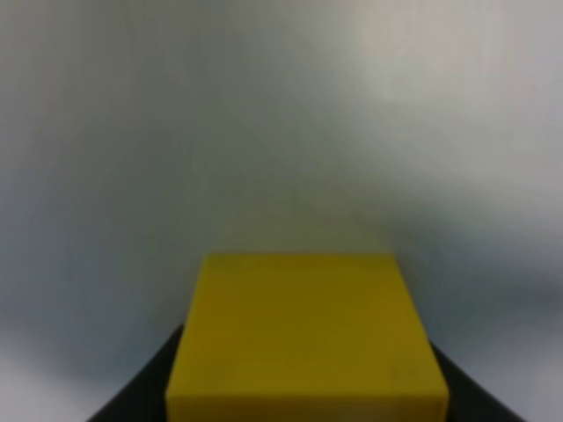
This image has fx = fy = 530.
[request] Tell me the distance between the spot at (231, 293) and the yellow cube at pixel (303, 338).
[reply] It's about 19 millimetres.
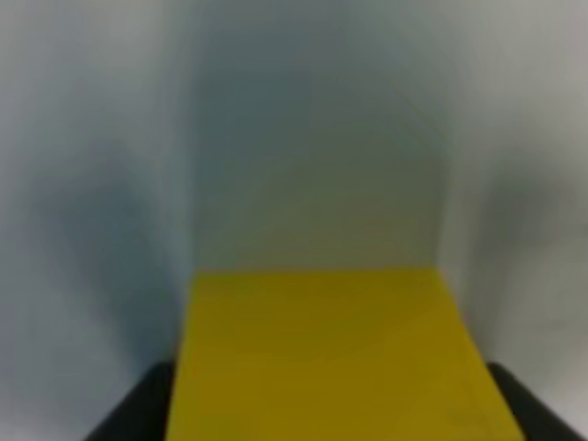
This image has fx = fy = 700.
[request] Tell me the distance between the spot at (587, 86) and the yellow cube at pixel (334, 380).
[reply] It's about 53 millimetres.
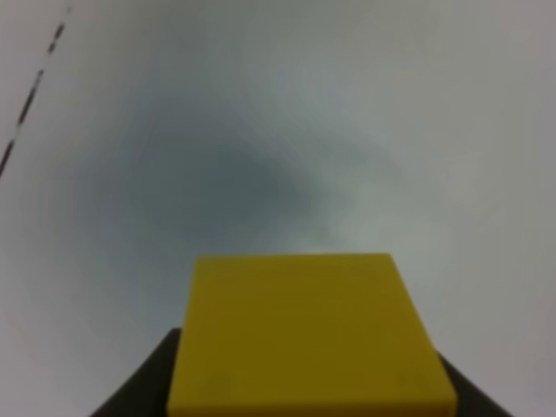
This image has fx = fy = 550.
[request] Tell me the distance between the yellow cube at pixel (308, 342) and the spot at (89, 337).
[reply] It's about 155 millimetres.
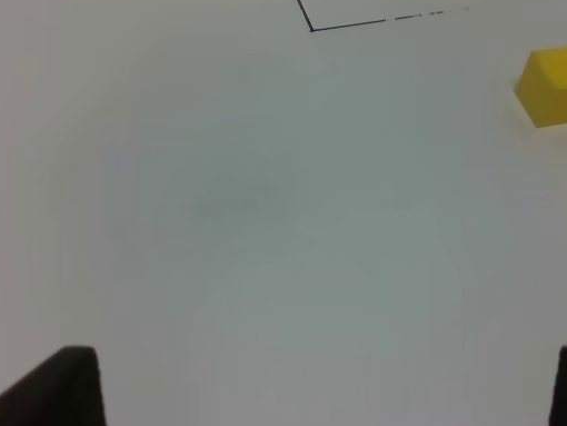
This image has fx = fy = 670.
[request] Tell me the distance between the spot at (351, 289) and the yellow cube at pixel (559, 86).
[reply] It's about 183 millimetres.
